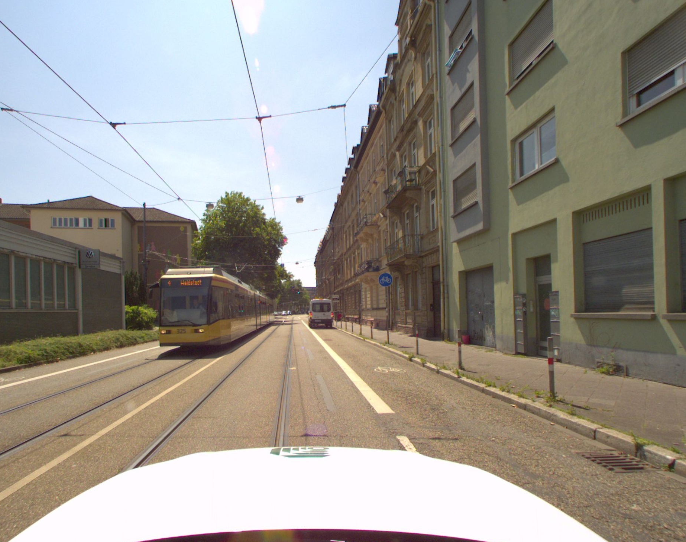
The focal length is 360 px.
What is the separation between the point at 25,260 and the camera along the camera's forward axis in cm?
1648

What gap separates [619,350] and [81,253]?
2540 cm

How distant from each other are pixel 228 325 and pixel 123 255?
1386 inches

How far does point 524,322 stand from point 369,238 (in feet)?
63.7

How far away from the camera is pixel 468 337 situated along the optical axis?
1441 cm

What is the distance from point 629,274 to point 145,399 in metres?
9.65

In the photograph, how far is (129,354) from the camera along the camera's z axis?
12.9 m

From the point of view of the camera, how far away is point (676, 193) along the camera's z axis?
7.24m

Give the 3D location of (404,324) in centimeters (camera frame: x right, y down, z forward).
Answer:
(344, 316, 2171)

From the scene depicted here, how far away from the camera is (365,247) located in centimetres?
3242

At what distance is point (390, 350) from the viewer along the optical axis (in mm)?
13453

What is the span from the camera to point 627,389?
6640 millimetres

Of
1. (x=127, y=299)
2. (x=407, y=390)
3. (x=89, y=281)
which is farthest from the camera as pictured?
(x=127, y=299)

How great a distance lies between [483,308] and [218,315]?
9.82m

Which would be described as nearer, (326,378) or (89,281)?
(326,378)

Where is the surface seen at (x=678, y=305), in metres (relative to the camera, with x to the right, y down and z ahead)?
(5.72, 0.65, 7.07)

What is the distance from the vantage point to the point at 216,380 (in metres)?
7.71

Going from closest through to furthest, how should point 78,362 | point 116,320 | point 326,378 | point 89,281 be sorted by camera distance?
1. point 326,378
2. point 78,362
3. point 89,281
4. point 116,320

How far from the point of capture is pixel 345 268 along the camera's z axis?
4558cm

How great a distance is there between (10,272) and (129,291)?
52.7 feet

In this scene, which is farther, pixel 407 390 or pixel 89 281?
pixel 89 281

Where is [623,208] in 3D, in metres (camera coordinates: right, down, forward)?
(5.50, -1.16, 8.24)

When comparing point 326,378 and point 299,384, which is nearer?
point 299,384
